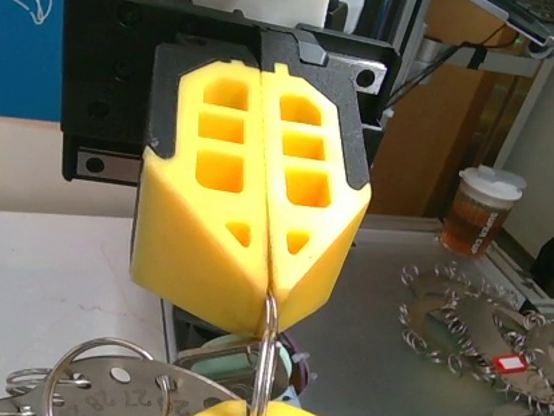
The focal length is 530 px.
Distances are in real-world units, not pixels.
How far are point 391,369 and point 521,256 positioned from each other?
2.147 metres

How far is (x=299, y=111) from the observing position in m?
0.132

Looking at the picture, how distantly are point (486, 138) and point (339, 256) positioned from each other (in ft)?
3.736

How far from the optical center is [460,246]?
2.862 feet

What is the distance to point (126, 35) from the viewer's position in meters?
0.141

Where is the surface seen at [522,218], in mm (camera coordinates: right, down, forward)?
(1172, 54, 2574)

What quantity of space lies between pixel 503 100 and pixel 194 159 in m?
1.146

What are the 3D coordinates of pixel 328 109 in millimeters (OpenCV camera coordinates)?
(12, -24, 131)

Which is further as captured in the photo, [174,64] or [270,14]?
[270,14]

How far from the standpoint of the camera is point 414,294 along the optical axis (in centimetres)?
74.0

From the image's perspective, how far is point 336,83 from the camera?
0.139 metres

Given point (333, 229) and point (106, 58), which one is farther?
point (106, 58)

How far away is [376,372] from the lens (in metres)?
0.594

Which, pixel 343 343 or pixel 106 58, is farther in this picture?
pixel 343 343

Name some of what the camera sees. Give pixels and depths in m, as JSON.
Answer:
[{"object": "cup", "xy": [481, 208], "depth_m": 0.828}]

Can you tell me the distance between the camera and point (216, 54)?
13.4cm

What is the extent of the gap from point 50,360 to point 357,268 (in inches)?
17.27

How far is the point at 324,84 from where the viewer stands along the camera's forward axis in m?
0.137
